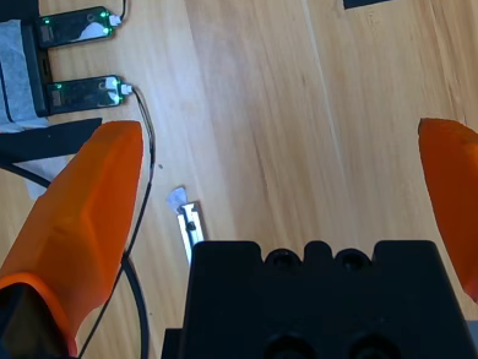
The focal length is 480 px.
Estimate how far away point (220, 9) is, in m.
0.370
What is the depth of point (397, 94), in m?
0.374
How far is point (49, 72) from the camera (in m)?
0.365
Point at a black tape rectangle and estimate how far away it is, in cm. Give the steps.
Location: (63, 139)
Opposite edges: (43, 128), (48, 158)
Size in the image = √((48 - 43)² + (158 - 128)²) = 30 px
Physical size ≈ 2.2 cm
Distance from the camera = focal length × physical size / size in the image = 480 × 2.2 / 30 = 35.2 cm
